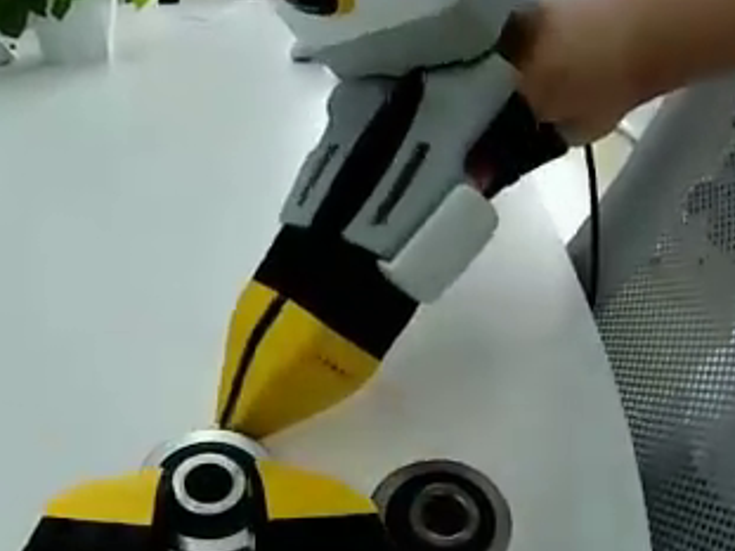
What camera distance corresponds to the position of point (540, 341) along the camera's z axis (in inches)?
8.48

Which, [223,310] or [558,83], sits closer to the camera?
[558,83]

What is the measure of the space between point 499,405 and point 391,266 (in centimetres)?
9.1

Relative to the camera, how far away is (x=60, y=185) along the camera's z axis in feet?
0.934

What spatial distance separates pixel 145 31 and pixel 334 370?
3.342 feet

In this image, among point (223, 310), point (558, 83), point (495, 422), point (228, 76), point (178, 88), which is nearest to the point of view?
point (558, 83)

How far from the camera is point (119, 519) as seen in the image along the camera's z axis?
7.9 cm

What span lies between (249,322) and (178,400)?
0.138 ft

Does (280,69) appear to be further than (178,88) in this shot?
Yes

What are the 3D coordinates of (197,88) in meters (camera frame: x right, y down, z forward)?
(-0.181, -0.208, 0.501)

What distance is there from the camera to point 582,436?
17.4cm

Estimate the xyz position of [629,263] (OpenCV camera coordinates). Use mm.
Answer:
(151, -4, 255)

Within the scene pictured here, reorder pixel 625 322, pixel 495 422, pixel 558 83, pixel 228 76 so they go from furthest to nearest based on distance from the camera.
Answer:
1. pixel 228 76
2. pixel 625 322
3. pixel 495 422
4. pixel 558 83

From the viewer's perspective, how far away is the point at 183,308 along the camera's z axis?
0.666 ft

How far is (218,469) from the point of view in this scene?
0.387 feet

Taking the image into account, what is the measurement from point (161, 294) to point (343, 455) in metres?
0.112

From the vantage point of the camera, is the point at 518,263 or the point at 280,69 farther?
the point at 280,69

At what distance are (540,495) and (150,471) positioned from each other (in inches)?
4.89

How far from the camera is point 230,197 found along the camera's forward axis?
0.956ft

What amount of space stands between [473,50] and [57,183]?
0.288 meters

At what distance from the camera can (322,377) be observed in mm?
132

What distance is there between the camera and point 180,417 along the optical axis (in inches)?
6.21

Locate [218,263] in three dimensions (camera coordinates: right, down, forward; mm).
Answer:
(-72, -6, 234)
